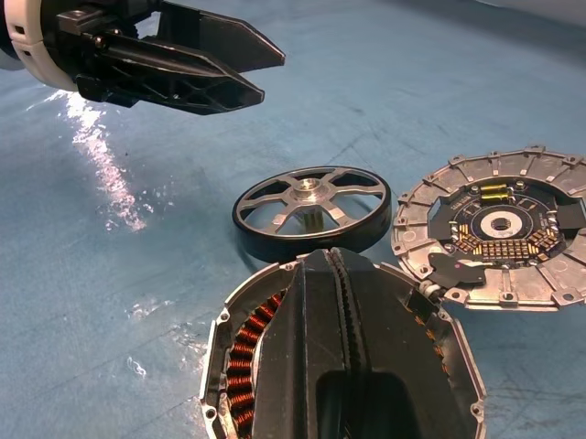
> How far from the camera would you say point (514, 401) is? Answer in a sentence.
Point (514, 401) sits about 144 millimeters away.
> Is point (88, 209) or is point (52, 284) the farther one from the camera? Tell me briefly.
Farther: point (88, 209)
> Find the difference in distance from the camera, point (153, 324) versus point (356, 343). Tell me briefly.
Estimated 113 millimeters.
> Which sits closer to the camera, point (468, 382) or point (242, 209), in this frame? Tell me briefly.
Looks like point (468, 382).
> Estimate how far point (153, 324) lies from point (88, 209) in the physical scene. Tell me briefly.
About 109 millimeters apart.
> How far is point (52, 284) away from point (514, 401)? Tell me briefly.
Estimated: 231 millimeters.
